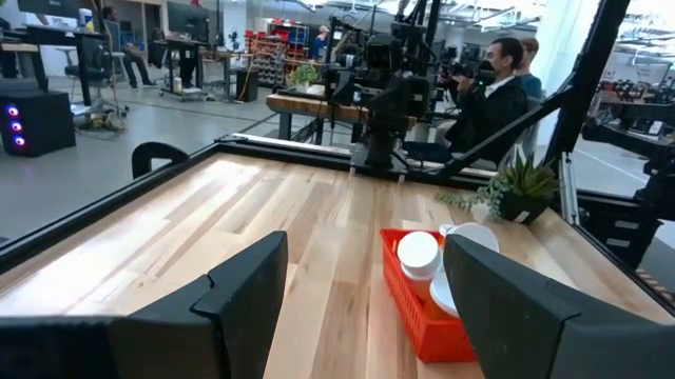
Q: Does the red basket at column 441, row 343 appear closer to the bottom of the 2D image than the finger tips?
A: Yes.
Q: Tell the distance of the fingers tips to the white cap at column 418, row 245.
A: Approx. 20.4 cm.
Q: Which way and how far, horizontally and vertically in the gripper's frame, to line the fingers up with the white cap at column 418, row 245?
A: Right: 5.9 cm, down: 9.2 cm.
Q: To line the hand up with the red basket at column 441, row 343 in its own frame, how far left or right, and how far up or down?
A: Right: 7.4 cm, down: 16.1 cm.
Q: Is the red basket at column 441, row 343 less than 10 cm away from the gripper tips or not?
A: No.
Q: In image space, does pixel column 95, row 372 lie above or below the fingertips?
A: Below.
